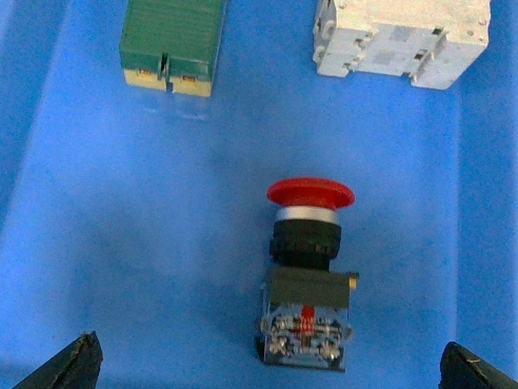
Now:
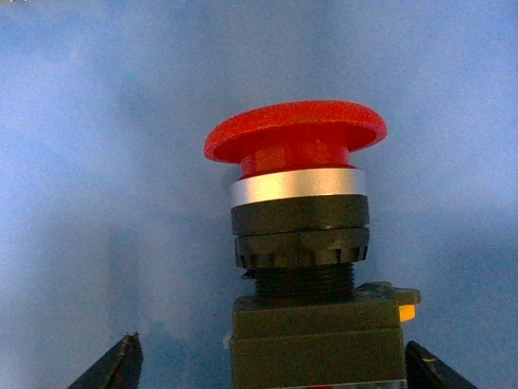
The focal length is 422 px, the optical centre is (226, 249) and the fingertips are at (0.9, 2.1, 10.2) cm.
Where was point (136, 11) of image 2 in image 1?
[232, 112]
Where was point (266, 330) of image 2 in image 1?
[288, 276]
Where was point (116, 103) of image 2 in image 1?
[214, 158]
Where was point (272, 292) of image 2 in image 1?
[290, 263]
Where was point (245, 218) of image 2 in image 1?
[283, 226]
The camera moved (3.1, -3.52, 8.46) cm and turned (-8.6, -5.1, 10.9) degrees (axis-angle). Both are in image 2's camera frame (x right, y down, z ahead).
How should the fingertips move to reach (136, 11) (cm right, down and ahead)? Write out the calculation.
In image 1: (232, 112)
Lens distortion: small
Without the rotation = (232, 112) rotated by (8.6, 5.1, -10.9) degrees = (237, 35)
Disparity in x = 237 - 136 = 101 px
Pixels from centre = 237 - 226 = 11 px
Depth = (focal length * move right - pixels from centre * move ahead) / disparity = (422 * 3.1 - 11 * 8.46) / 101 = (1308.2 - 93.06) / 101 = 1215.14 / 101 = 12.0 cm
Right of the camera = (x - centre x) * depth / focal length = (136 - 226) * 12.0 / 422 = -2.6 cm
Down from the camera = (y - centre y) * depth / focal length = (11 - 249) * 12.0 / 422 = -6.8 cm
Offset = (right, down, depth) - fingertips = (-2.6, -6.8, 12.0) - (0.9, 2.1, 10.2) = (-3.5, -8.9, 1.8) cm
Is that point where the fingertips would close? no
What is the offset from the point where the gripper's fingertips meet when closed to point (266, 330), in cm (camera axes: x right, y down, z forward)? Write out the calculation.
In image 1: (288, 276)
Lens distortion: small
Without the rotation = (288, 276) rotated by (8.6, 5.1, -10.9) degrees = (325, 197)
Disparity in y = 197 - 330 = -133 px
Pixels from centre = 197 - 249 = -52 px
Depth = (focal length * move down - pixels from centre * move ahead) / disparity = (422 * (-3.52) - (-52) * 8.46) / (-133) = (-1485.44 - (-439.92)) / (-133) = -1045.52 / (-133) = 7.9 cm
Right of the camera = (x - centre x) * depth / focal length = (266 - 226) * 7.9 / 422 = 0.7 cm
Down from the camera = (y - centre y) * depth / focal length = (330 - 249) * 7.9 / 422 = 1.5 cm
Offset = (right, down, depth) - fingertips = (0.7, 1.5, 7.9) - (0.9, 2.1, 10.2) = (-0.2, -0.6, -2.3) cm
Is that point where the fingertips would close? maybe
